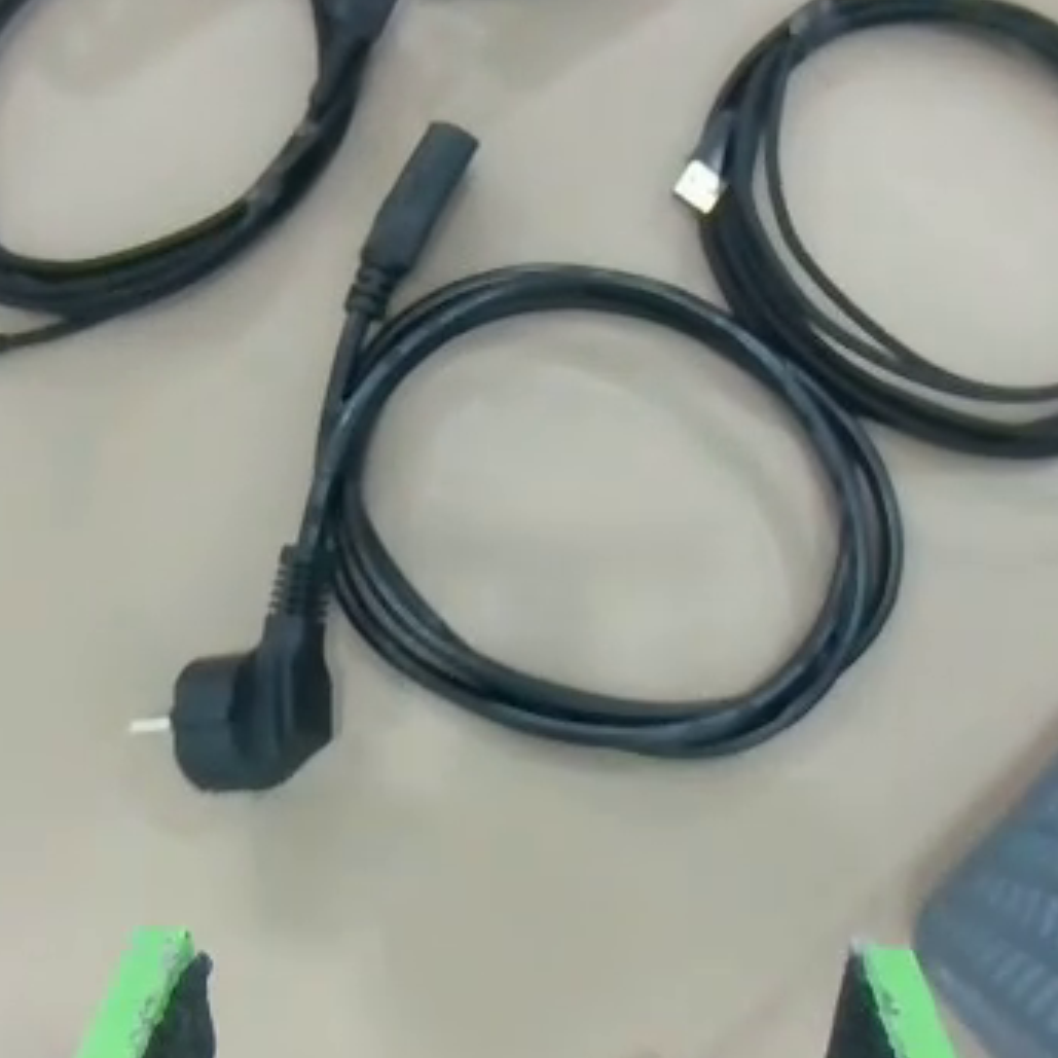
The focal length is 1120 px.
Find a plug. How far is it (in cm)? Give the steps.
Location: (254, 714)
Opposite edges: (189, 782), (323, 628)
Size in pixels = sqrt((323 - 189)^2 + (782 - 628)^2) = 204 px
Physical size: about 5.4 cm
Distance from the camera = focal length * physical size / size in pixels = 1120 * 5.4 / 204 = 29.6 cm
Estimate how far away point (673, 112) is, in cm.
31.5
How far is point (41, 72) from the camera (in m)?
0.319
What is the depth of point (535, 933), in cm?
31.3
